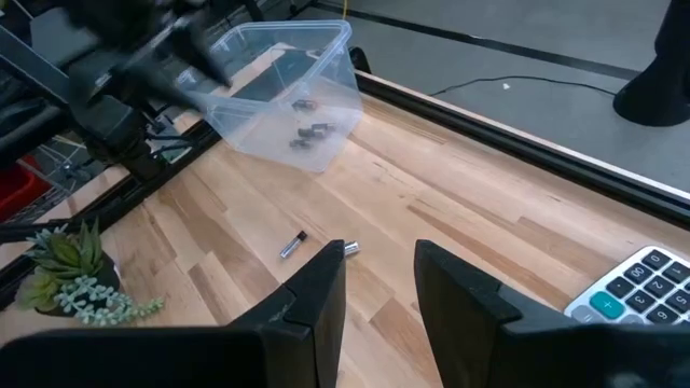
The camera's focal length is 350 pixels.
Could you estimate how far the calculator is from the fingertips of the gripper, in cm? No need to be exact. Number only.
32

